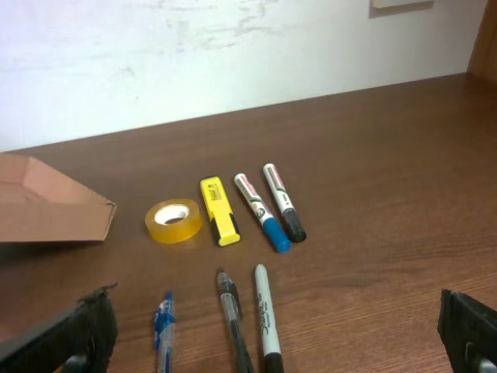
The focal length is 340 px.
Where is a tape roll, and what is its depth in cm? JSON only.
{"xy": [170, 210], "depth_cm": 37.0}
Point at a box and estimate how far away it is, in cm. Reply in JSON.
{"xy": [20, 203], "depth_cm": 28.0}
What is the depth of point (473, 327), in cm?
7.9
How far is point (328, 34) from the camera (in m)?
0.58
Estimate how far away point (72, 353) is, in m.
0.07
